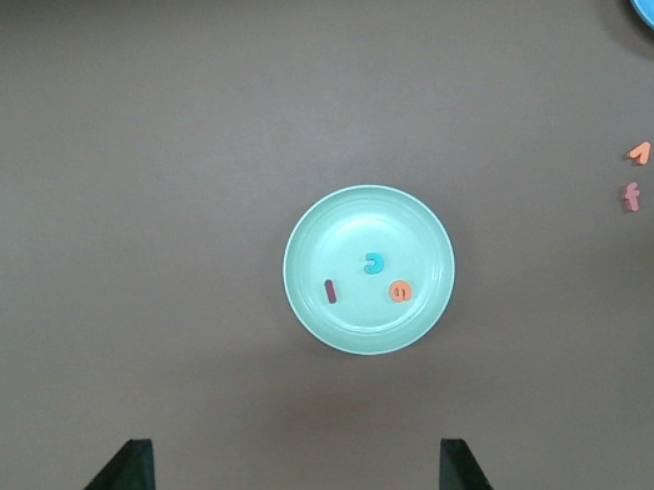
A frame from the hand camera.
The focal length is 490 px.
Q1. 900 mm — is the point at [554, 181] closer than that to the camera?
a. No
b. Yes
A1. b

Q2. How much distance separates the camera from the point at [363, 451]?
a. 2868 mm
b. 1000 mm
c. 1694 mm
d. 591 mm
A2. d

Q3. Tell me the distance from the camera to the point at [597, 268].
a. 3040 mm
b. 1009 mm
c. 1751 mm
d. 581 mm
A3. d

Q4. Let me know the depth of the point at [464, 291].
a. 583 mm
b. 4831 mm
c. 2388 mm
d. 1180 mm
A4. a

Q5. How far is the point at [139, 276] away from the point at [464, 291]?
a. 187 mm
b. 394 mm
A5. b

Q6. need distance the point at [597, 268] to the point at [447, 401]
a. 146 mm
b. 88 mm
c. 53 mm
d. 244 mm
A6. d

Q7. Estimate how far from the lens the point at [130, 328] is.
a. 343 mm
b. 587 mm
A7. b

